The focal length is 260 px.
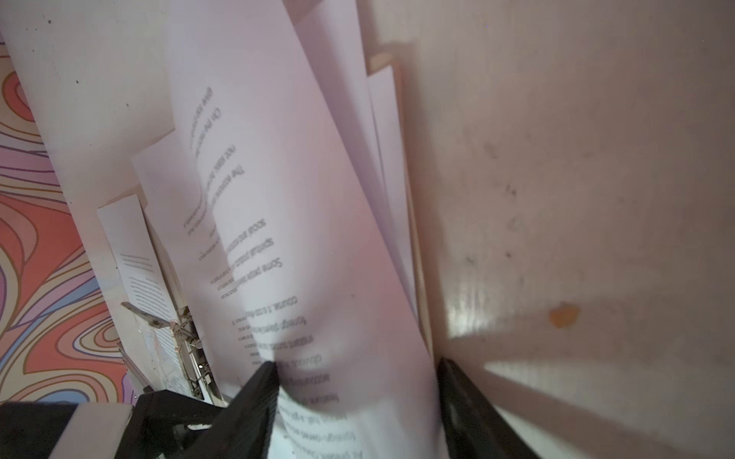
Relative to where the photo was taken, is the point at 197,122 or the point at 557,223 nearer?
the point at 557,223

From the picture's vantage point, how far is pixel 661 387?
6.3 cm

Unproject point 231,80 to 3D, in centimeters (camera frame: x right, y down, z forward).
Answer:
(-4.0, -4.4, 8.2)

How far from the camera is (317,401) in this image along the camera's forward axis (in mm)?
94

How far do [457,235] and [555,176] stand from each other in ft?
0.09

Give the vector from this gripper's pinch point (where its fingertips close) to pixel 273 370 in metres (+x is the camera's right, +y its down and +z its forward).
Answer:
(-0.029, -0.001, 0.001)

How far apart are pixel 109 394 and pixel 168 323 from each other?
23.62 inches

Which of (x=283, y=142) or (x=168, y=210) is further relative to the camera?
(x=168, y=210)

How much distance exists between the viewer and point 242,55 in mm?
80

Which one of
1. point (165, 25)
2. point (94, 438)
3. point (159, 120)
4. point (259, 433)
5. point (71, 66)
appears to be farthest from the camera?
point (71, 66)

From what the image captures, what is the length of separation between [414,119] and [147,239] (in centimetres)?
30.0

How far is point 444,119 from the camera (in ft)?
0.24

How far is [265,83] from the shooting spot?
0.08 meters

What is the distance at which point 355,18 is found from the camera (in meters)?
0.08

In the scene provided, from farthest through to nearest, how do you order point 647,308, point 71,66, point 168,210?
point 71,66, point 168,210, point 647,308

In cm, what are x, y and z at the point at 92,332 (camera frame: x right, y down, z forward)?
(-63.3, 23.3, 61.8)

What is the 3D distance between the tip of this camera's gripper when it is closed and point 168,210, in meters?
0.20

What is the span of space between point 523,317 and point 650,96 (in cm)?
5.7

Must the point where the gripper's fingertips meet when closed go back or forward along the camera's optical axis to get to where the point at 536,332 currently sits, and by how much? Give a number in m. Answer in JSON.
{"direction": "back", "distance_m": 0.018}

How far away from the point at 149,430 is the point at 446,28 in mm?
287

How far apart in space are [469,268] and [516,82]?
4.9cm

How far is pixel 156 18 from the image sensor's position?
0.484 feet

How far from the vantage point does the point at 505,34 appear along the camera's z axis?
61 mm

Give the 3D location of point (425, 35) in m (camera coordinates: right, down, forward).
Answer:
(0.019, -0.049, 0.070)

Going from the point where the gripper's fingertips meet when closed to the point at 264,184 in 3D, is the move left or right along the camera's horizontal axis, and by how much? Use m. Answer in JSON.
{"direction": "left", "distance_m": 0.028}

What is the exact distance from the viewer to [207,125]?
0.298 ft

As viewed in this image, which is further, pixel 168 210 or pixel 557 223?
pixel 168 210
